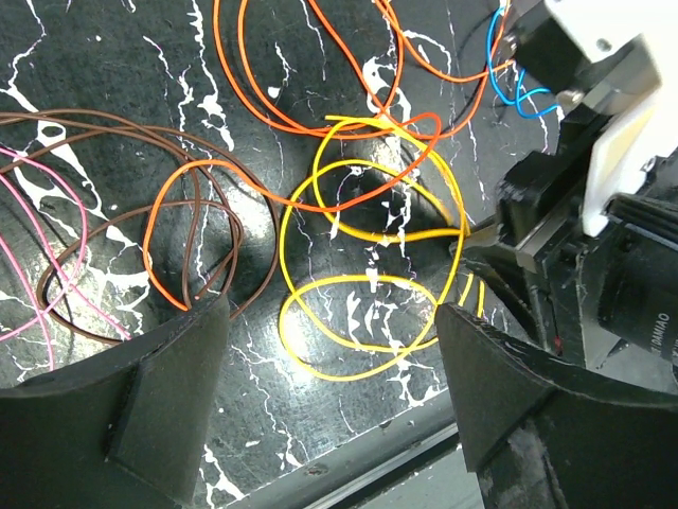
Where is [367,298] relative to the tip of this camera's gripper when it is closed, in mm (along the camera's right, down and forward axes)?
(17, 3, 85)

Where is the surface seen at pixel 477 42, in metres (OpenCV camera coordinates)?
(0.081, -0.128, 0.243)

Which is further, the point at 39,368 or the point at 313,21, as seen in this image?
the point at 313,21

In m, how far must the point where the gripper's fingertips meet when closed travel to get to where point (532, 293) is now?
0.081

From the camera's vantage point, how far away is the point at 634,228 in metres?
0.128

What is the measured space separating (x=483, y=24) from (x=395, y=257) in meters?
0.148

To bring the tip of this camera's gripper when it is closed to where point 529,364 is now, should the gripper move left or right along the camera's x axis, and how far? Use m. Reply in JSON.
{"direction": "right", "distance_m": 0.043}

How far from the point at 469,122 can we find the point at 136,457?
0.782ft

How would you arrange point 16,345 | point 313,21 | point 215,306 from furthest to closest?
point 313,21, point 16,345, point 215,306

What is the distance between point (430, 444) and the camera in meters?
0.272

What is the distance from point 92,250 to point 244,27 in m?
0.124

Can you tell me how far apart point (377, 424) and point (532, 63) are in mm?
207

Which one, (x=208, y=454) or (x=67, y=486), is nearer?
(x=67, y=486)

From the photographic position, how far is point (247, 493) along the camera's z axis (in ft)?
0.723

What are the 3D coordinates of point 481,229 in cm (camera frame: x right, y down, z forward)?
(7.9, -1.6, 23.1)

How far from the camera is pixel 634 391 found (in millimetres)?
73

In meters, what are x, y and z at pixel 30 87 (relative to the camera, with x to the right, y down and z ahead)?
(-0.126, -0.069, 0.165)

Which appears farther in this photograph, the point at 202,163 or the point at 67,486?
the point at 202,163

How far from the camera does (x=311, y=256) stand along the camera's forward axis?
0.719 ft

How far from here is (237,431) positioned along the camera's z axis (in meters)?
0.214

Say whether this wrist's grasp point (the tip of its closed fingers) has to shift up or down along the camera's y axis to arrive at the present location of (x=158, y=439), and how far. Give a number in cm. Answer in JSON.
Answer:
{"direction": "down", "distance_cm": 1.9}

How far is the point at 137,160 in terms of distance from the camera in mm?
183

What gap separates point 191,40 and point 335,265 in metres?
0.128

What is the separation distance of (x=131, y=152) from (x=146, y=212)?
0.089 ft

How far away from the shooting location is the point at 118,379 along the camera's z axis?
0.074 metres

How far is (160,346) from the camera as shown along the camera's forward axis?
9.5 centimetres

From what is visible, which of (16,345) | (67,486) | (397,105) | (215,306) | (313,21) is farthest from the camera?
(397,105)
